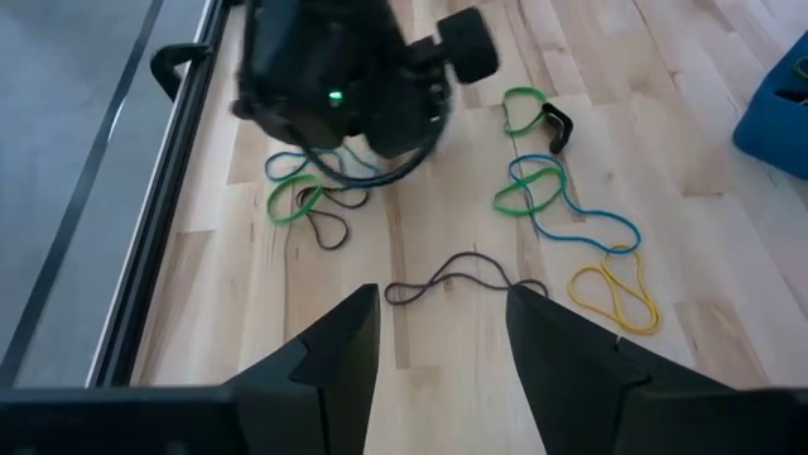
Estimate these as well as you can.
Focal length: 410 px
Question: Q: lateral offset of the blue bin seen at <770, 137> from the end effector's fingertips. Tell me briefly.
Answer: I'd say 30 centimeters right.

Question: I want to point straight at the blue bin seen at <770, 137>. In my camera view, up or down? Tell me briefly.
Answer: Up, in the image.

Question: The blue bin seen at <770, 137>: still ahead of the fingertips after they advance 40 centimeters in the direction they face? (Y/N)
Answer: N

